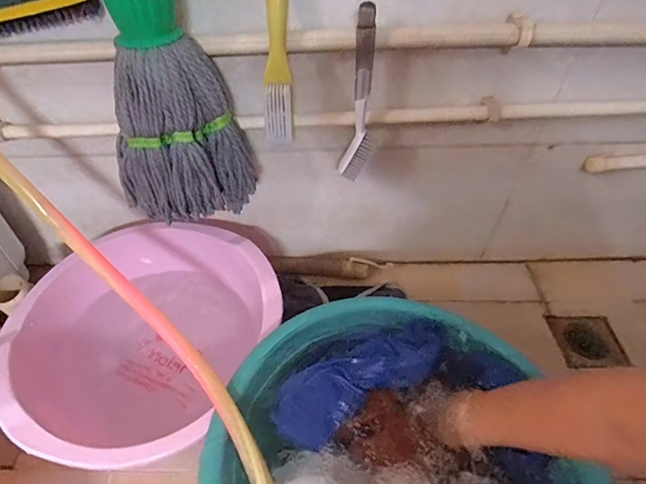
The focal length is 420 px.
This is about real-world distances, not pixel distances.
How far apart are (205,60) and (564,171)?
62.6cm

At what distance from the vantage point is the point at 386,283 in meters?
0.840

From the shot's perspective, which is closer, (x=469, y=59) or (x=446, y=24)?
(x=446, y=24)

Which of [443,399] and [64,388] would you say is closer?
[443,399]

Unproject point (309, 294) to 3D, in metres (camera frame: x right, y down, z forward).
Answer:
(-0.030, 0.103, 0.828)

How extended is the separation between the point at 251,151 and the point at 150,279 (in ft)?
1.067

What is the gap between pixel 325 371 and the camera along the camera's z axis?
21.22 inches

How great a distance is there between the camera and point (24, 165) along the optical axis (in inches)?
25.62

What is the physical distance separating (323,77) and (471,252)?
20.06 inches

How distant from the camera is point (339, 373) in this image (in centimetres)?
53.8

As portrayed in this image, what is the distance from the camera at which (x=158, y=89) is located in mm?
451

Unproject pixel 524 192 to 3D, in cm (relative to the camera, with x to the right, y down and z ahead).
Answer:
(36.3, -9.2, 80.6)

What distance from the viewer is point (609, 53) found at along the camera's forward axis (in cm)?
58.6

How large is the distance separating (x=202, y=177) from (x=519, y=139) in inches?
19.57

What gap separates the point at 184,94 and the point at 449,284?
632mm

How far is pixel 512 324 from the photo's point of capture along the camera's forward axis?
0.839 m

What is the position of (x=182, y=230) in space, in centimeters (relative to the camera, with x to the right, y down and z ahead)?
(-24.5, -2.1, 70.9)

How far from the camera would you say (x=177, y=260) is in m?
0.755

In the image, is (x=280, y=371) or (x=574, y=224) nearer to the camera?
(x=280, y=371)

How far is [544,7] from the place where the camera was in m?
0.588

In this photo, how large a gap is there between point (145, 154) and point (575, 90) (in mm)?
608

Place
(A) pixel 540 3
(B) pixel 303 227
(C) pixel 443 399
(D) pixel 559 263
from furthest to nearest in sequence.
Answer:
(D) pixel 559 263 → (B) pixel 303 227 → (A) pixel 540 3 → (C) pixel 443 399

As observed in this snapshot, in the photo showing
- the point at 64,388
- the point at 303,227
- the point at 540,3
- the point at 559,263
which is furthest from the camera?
the point at 559,263
